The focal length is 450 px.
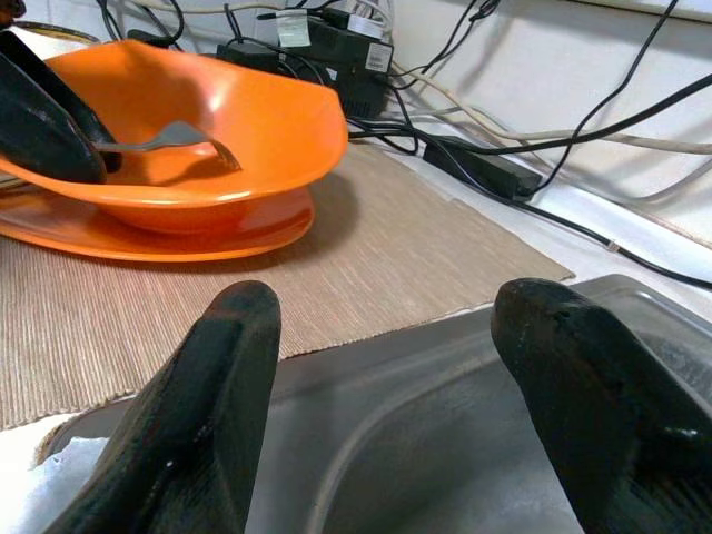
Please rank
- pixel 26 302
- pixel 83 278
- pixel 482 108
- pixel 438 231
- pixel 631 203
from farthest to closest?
pixel 482 108 > pixel 631 203 > pixel 438 231 > pixel 83 278 > pixel 26 302

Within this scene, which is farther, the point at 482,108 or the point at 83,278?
the point at 482,108

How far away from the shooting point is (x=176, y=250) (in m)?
0.218

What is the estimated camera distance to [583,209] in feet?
1.542

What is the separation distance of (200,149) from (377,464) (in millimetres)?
227

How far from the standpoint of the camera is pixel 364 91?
63.7cm

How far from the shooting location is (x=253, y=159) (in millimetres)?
300

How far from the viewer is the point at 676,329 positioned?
1.077ft

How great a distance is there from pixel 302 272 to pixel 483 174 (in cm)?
31.6

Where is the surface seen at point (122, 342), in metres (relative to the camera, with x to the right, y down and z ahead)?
(-0.092, 0.032, 0.173)

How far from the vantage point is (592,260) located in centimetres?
40.3

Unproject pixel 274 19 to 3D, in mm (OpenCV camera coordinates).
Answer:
(-132, -385, 707)

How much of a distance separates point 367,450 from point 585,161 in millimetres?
416

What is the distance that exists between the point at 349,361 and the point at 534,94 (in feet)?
1.424

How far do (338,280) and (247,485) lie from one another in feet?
0.614

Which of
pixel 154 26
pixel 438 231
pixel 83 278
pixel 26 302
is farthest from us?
pixel 154 26

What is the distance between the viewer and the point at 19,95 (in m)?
0.181

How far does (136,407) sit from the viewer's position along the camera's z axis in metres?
0.063

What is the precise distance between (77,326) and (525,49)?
0.523m

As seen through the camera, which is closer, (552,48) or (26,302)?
(26,302)

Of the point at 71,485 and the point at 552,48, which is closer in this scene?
the point at 71,485

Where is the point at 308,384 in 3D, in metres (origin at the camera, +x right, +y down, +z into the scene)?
(-0.020, 0.051, 0.181)

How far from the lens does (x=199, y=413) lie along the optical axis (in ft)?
0.192
